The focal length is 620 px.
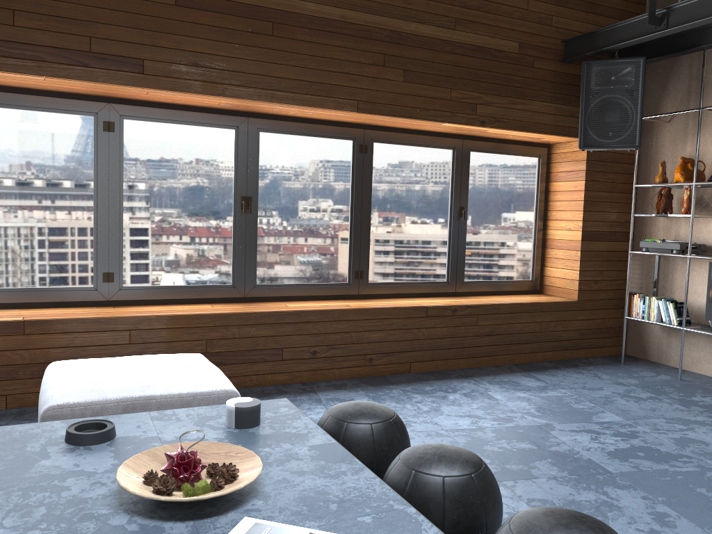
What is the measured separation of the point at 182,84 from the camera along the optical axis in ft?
12.9

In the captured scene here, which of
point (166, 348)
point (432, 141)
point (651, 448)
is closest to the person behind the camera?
point (651, 448)

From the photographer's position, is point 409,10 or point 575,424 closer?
point 575,424

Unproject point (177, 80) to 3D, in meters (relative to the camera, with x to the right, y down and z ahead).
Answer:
(-1.13, -1.17, 3.90)

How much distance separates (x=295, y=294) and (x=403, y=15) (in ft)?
7.37

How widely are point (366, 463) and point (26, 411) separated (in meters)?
2.40

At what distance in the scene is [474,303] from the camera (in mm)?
5074

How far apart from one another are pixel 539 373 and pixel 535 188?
5.93 ft

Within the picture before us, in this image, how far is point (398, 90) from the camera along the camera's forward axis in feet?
15.0

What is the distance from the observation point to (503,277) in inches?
226

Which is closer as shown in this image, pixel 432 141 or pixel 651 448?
pixel 651 448

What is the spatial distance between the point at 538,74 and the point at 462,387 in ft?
8.73

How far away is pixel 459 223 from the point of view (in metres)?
5.45

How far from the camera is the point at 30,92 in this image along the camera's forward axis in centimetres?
396

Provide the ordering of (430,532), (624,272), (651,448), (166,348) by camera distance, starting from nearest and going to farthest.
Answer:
(430,532) → (651,448) → (166,348) → (624,272)

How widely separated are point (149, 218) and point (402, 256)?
208 centimetres

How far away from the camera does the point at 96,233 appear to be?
421 centimetres

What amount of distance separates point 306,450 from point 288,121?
3.19 m

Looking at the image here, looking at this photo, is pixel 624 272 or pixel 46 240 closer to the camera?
pixel 46 240

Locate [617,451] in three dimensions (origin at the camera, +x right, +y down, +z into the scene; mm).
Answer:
(1401, 998, 3310)

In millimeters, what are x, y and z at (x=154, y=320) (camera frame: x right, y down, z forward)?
(-1300, 351, 3969)

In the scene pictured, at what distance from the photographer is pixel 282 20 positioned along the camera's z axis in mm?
4160

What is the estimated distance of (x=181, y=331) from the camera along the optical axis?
405 cm
